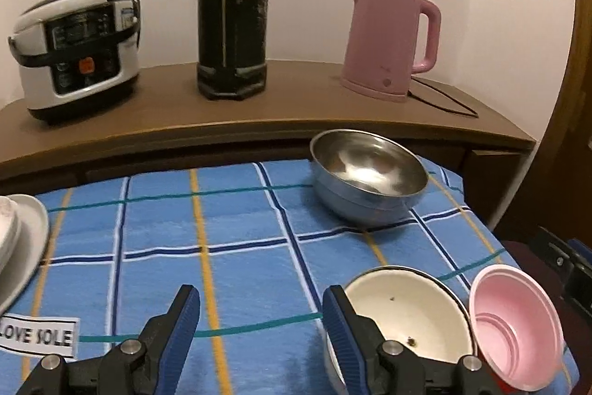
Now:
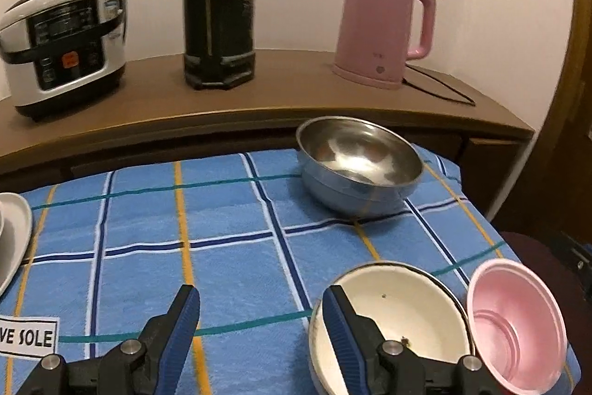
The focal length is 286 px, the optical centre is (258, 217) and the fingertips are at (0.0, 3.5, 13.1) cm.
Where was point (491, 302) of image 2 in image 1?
[491, 306]
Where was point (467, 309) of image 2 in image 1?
[469, 312]
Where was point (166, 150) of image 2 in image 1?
[181, 158]
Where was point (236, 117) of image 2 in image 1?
[249, 127]
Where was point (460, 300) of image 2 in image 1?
[464, 303]
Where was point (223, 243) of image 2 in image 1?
[239, 248]
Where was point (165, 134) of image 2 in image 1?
[180, 142]
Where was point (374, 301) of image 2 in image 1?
[383, 303]
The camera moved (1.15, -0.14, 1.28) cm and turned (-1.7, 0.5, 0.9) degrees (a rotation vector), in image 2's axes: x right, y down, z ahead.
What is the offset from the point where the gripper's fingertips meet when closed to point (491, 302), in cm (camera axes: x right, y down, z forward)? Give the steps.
In image 1: (491, 306)
Lens distortion: too large to triangulate
Estimated depth ≈ 17.5 cm
Right of the camera ≈ 19.9 cm
Down from the camera ≈ 7.3 cm
From the fingertips = (right, down, depth) - fingertips = (19.9, 7.3, 17.5) - (0.0, 3.5, 13.1) = (19.9, 3.8, 4.4) cm
Between the fingers? no
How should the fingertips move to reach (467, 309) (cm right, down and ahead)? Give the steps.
In image 1: (469, 312)
Lens distortion: too large to triangulate
Estimated depth ≈ 13.8 cm
Right of the camera ≈ 13.2 cm
Down from the camera ≈ 5.9 cm
From the fingertips = (right, down, depth) - fingertips = (13.2, 5.9, 13.8) - (0.0, 3.5, 13.1) = (13.2, 2.4, 0.7) cm
Between the fingers? no
